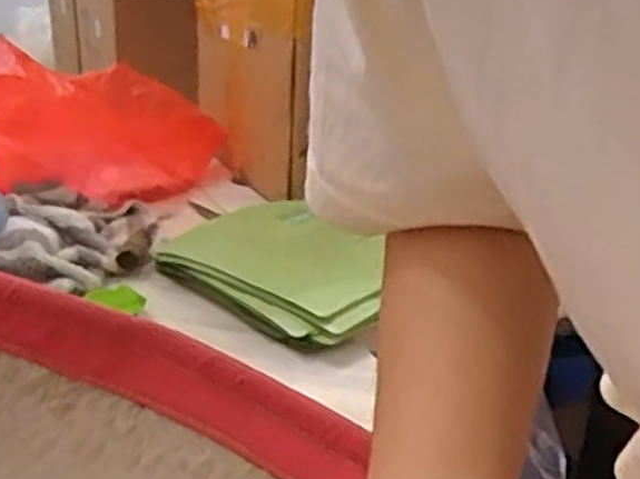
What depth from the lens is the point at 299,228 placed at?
2.984ft

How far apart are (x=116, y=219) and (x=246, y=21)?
0.978 feet

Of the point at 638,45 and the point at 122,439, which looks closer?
the point at 638,45

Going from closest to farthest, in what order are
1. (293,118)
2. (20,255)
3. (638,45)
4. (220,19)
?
(638,45) < (20,255) < (293,118) < (220,19)

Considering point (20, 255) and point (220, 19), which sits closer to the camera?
point (20, 255)

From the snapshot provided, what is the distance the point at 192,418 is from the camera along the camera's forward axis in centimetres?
51.4

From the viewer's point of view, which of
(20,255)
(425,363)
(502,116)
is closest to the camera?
(502,116)

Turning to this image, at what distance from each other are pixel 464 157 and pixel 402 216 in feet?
0.20

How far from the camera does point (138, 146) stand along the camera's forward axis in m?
1.11

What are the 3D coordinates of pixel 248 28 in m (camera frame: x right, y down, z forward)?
(-0.089, -0.257, 1.083)

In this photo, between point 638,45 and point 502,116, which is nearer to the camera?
point 638,45

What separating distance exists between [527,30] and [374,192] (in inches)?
5.27

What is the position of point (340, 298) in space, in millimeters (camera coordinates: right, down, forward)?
(18, 59, 867)

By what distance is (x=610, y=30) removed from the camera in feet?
0.74

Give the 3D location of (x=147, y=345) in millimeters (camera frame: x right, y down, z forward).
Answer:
(-106, 65, 526)

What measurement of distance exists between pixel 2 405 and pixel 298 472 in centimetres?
19.2

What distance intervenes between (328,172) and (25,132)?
694 mm

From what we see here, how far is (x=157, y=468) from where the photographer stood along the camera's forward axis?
50.4 centimetres

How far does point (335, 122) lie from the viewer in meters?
0.37

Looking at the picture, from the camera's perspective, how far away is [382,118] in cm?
33.3

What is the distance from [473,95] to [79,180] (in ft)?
2.72

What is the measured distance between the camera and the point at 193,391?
51.7cm

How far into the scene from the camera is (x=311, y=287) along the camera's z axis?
0.88m
